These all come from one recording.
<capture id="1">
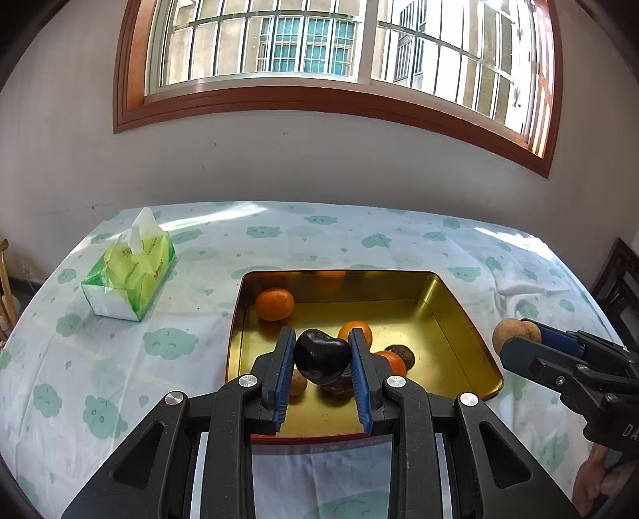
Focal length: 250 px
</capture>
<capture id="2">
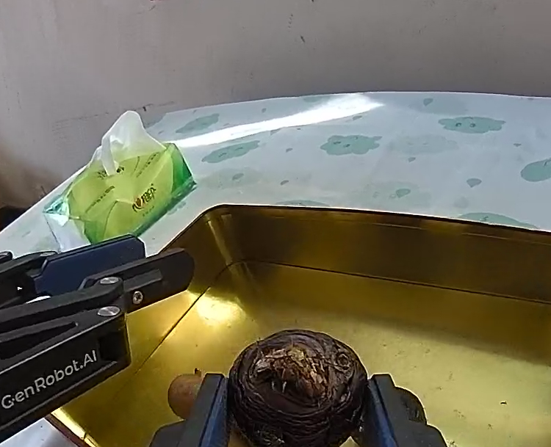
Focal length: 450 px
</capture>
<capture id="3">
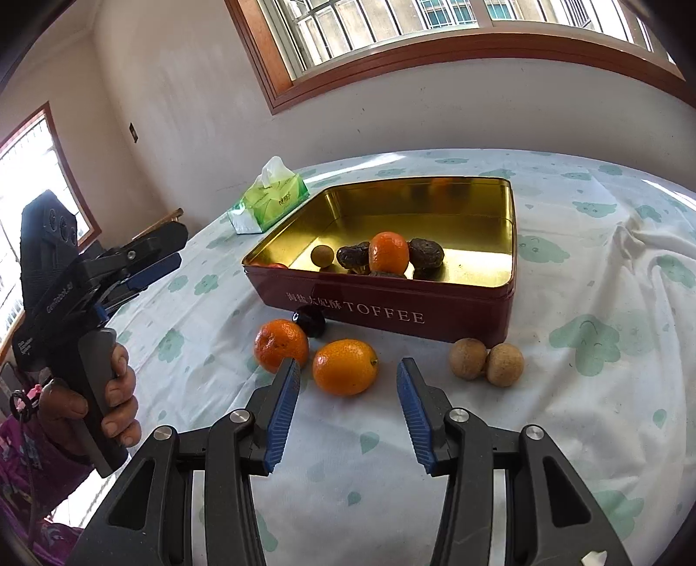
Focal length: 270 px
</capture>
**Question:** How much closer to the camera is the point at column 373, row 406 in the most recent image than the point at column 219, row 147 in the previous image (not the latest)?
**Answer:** 399 mm

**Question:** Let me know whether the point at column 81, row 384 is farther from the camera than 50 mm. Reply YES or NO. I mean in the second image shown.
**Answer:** YES

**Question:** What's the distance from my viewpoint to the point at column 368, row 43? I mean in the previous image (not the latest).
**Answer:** ~646 mm

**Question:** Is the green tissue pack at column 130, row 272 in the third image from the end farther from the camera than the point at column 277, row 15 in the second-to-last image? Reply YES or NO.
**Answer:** NO

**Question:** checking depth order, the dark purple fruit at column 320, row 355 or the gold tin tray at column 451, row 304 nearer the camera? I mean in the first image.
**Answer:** the dark purple fruit

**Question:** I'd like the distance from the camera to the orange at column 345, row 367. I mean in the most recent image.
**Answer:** ~152 mm

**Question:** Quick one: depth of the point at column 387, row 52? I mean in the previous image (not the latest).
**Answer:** ~635 mm

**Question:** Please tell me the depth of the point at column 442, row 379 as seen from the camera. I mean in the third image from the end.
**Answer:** ~220 mm

